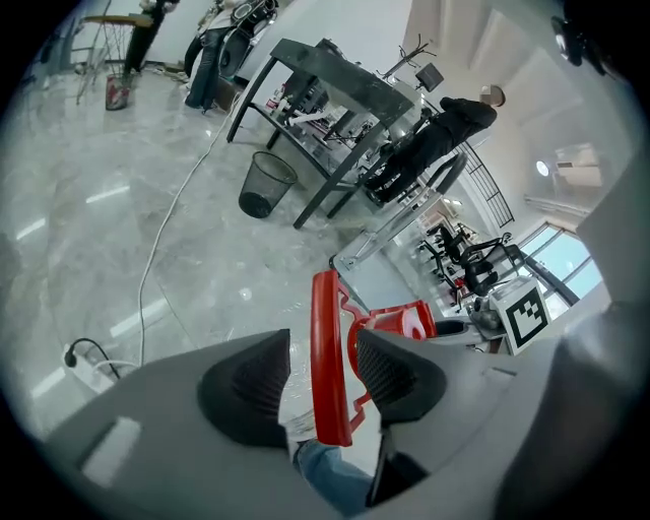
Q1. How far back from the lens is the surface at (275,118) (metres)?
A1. 0.791 m.

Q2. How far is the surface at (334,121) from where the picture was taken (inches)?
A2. 82.7 in.

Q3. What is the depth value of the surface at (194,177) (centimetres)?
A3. 59.7 cm.

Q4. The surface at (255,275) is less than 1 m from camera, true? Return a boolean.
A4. True

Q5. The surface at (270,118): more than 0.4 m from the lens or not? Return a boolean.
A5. True

